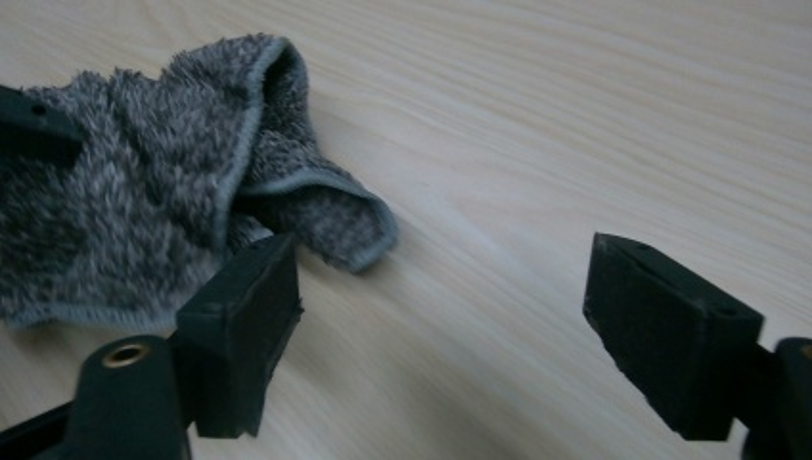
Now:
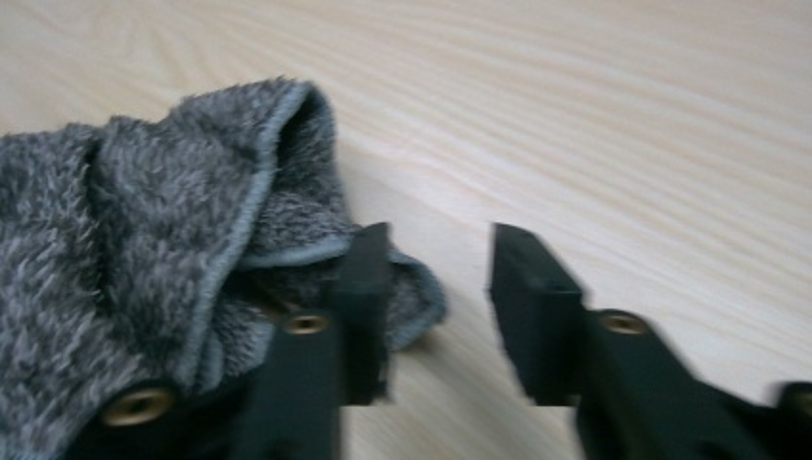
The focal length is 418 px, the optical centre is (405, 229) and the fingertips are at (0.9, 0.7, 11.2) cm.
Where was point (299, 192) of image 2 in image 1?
[278, 133]
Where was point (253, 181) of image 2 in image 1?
[245, 115]
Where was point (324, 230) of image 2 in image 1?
[300, 163]
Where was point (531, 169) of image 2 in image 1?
[475, 105]
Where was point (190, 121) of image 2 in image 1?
[183, 71]
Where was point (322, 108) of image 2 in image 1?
[295, 63]
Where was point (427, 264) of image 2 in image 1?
[383, 199]
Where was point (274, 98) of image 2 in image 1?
[257, 48]
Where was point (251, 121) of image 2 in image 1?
[239, 65]
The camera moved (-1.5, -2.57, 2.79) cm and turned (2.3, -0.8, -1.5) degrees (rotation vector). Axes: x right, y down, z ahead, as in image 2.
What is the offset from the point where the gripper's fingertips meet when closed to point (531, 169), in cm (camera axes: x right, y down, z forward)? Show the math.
Same point in image 1: (475, 105)
Lens distortion: small
Without the rotation = (475, 105) rotated by (-2.3, 0.8, 1.5) degrees = (483, 125)
Disparity in x = 483 - 531 = -48 px
Pixels from centre = 483 - 405 = 78 px
Depth = (focal length * move right - pixels from centre * move ahead) / disparity = (418 * (-1.5) - 78 * 2.79) / (-48) = (-627 - 217.62) / (-48) = -844.62 / (-48) = 17.6 cm
Right of the camera = (x - centre x) * depth / focal length = (531 - 405) * 17.6 / 418 = 5.3 cm
Down from the camera = (y - centre y) * depth / focal length = (169 - 229) * 17.6 / 418 = -2.5 cm
From the fingertips = (right, down, depth) - fingertips = (5.3, -2.5, 17.6) - (0.9, 0.7, 11.2) = (4.4, -3.2, 6.4) cm
If I closed now, would that point be between the fingertips? no
